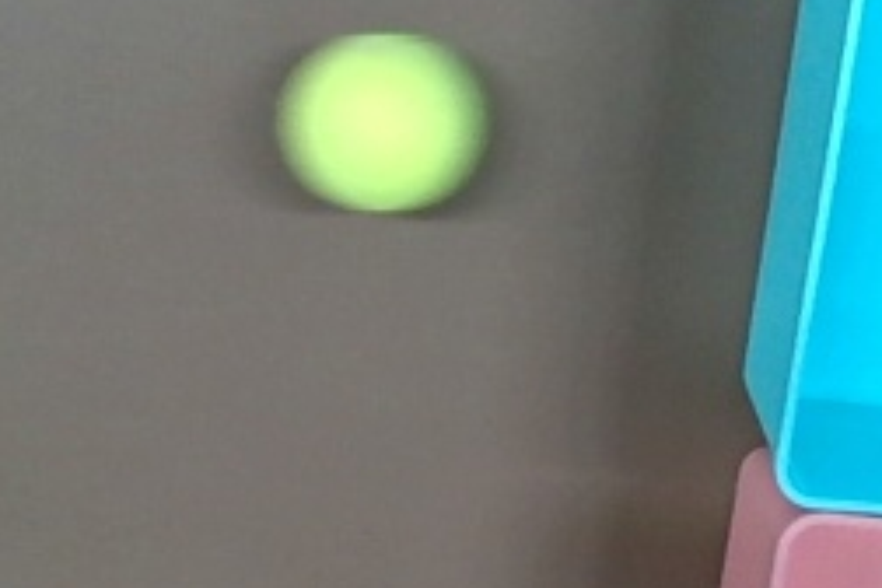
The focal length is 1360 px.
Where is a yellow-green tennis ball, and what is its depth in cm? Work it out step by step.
Position in the image: (383, 110)
Endpoints: (278, 124), (488, 124)
Size in pixels = 488 - 278 = 210 px
Physical size ≈ 8.3 cm
Depth = focal length × physical size / size in pixels = 1360 × 8.3 / 210 = 53.8 cm
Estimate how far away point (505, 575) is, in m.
0.578
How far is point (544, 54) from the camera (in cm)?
52.7
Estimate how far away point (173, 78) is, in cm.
53.7
